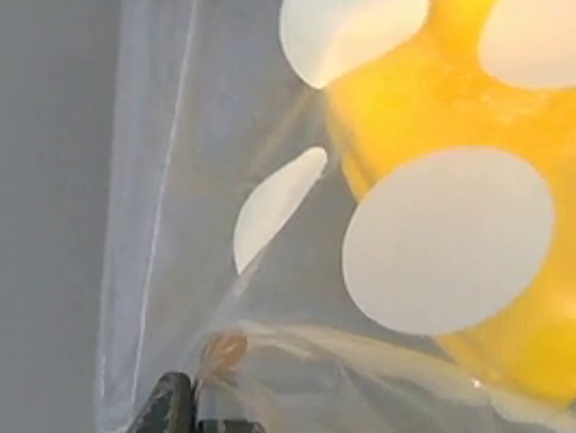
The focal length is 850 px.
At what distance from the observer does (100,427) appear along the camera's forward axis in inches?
9.63

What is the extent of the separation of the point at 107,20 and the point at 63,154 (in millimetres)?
39

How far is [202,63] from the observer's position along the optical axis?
0.226 metres

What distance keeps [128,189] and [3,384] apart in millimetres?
74

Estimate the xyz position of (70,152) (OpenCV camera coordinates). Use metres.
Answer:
(-0.062, -0.018, 0.237)

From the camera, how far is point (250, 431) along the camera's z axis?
110 millimetres

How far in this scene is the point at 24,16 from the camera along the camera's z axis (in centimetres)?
23.6

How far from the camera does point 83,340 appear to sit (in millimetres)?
243

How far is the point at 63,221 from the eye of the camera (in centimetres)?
24.0

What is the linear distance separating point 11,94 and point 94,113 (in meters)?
0.026

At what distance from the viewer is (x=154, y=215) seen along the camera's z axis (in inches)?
9.20

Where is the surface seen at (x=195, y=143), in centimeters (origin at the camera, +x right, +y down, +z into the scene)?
(-2.5, -1.9, 22.8)

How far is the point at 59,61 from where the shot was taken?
0.235 meters

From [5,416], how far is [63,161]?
8.2 centimetres

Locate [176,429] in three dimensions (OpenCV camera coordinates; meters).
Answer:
(-0.015, 0.028, 0.110)

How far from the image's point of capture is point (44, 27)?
23.5 cm
